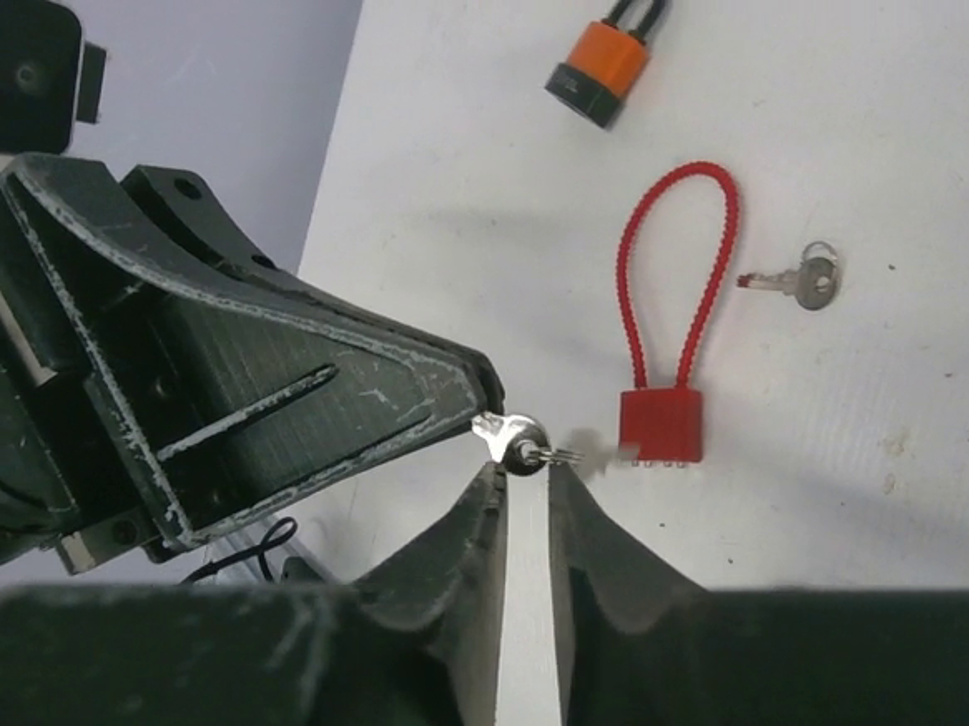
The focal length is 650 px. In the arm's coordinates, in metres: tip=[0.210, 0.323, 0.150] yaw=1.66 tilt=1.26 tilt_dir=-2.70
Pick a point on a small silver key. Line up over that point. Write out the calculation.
Small silver key: at (519, 444)
Where the gripper would land: (796, 507)
Offset right in the picture ≈ 0.001 m
Offset up in the picture ≈ 0.008 m
Picture right, in the arm's axes = (cos(yaw), sin(yaw)) = (cos(1.66), sin(1.66)) = (-0.089, 0.996)
Picture up, in the arm's axes = (-sin(yaw), cos(yaw)) = (-0.996, -0.089)
Move = offset right × picture right + offset up × picture up = 0.001 × (-0.089, 0.996) + 0.008 × (-0.996, -0.089) = (-0.008, 0.000) m
Goal = tip + move = (0.210, 0.323) + (-0.008, 0.000) = (0.202, 0.323) m
Distance to move = √((-0.008)² + 0.000²) = 0.008 m
Lined up before the move (within 0.02 m)? 0.008 < 0.02, so yes
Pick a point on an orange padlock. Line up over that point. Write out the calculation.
Orange padlock: at (600, 73)
Where the gripper would land: (796, 507)
Offset right in the picture ≈ -0.068 m
Offset up in the picture ≈ 0.215 m
Picture right, in the arm's axes = (cos(yaw), sin(yaw)) = (cos(1.66), sin(1.66)) = (-0.089, 0.996)
Picture up, in the arm's axes = (-sin(yaw), cos(yaw)) = (-0.996, -0.089)
Move = offset right × picture right + offset up × picture up = -0.068 × (-0.089, 0.996) + 0.215 × (-0.996, -0.089) = (-0.208, -0.087) m
Goal = tip + move = (0.210, 0.323) + (-0.208, -0.087) = (0.002, 0.236) m
Distance to move = √((-0.208)² + (-0.087)²) = 0.225 m
Lined up before the move (within 0.02 m)? 0.225 ≥ 0.02, so no
